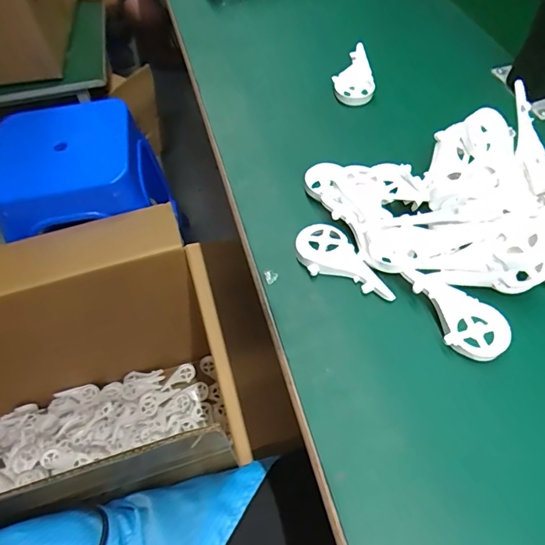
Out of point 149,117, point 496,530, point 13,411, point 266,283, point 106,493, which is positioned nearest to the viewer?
point 496,530

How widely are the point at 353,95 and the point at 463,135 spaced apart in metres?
0.170

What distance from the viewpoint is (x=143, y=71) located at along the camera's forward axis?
1217 mm

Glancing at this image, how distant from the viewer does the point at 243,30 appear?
555mm

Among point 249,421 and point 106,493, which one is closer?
point 106,493

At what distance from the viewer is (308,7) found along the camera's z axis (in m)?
0.601

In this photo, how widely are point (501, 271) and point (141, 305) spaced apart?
2.744 feet

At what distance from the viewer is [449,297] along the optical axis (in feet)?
1.175

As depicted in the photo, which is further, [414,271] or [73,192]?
[73,192]

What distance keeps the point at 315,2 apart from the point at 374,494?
24.01 inches

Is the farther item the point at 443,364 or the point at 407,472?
the point at 443,364

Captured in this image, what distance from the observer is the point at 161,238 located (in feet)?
2.649

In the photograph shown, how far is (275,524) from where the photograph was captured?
448mm

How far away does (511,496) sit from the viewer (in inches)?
11.51

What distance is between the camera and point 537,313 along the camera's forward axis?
1.161ft

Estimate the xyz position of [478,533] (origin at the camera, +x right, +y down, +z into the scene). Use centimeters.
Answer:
(13.0, 16.4, 28.2)

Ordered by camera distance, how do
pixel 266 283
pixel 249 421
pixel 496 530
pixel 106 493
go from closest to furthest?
1. pixel 496 530
2. pixel 266 283
3. pixel 106 493
4. pixel 249 421

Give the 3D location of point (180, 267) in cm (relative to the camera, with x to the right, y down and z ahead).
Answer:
(-20.3, -1.1, 98.5)

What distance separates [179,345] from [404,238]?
822 millimetres

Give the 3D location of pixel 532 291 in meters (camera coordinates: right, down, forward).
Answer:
(0.209, 0.016, 0.360)

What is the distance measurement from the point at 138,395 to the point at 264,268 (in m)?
0.799

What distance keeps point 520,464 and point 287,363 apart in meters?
0.172

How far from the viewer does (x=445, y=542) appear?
28.0 cm
